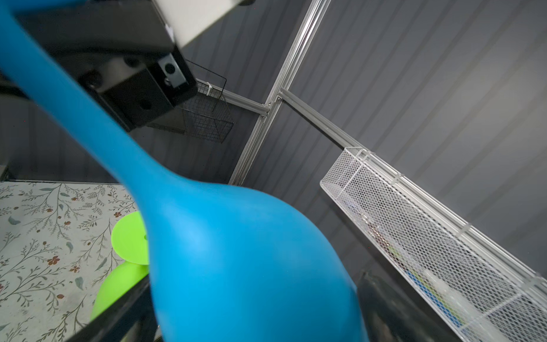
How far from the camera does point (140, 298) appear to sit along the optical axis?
0.07 m

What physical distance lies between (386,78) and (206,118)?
57.1cm

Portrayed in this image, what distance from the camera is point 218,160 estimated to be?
87.0 centimetres

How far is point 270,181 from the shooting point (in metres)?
0.84

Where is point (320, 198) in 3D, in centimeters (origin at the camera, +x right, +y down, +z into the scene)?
(15.1, 8.5, 66.0)

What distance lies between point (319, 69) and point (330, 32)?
0.362 feet

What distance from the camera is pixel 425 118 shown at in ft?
1.54

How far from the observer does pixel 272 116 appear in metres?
0.84

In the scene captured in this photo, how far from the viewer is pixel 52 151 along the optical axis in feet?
1.75

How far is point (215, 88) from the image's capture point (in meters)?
0.65

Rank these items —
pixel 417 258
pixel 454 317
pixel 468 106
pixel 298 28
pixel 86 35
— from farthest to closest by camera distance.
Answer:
pixel 298 28 > pixel 468 106 > pixel 417 258 > pixel 454 317 > pixel 86 35

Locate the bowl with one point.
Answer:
[235, 256]

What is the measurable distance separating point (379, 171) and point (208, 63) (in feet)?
1.92

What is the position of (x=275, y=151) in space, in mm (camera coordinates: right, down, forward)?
(4, -78, 833)

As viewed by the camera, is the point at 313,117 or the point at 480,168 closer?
the point at 480,168

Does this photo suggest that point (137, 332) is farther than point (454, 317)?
No

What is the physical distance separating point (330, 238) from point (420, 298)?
0.23m

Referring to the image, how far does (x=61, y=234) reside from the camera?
448 mm
